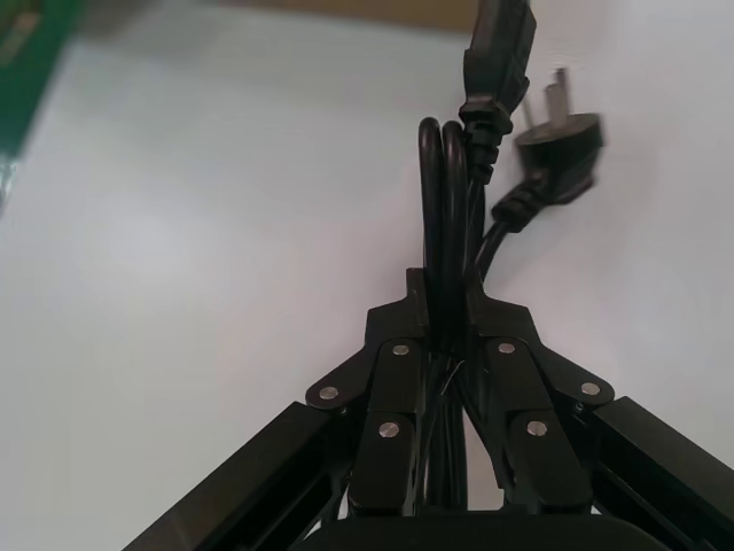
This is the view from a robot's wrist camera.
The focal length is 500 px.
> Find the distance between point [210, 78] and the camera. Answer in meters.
Depth: 0.336 meters.
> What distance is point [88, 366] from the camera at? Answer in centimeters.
The depth is 32.9 centimeters.
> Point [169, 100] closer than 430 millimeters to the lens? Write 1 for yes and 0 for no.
1
